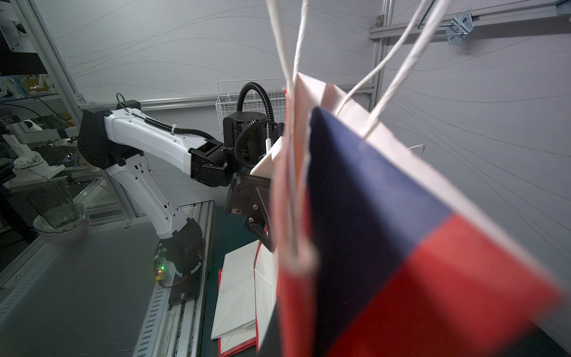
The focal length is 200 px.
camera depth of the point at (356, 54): 76.7 cm
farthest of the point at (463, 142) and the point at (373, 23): the point at (373, 23)
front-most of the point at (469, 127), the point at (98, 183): the point at (469, 127)
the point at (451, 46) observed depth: 55.3 cm
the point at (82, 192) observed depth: 91.3 cm
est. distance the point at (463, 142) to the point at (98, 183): 148.2 cm
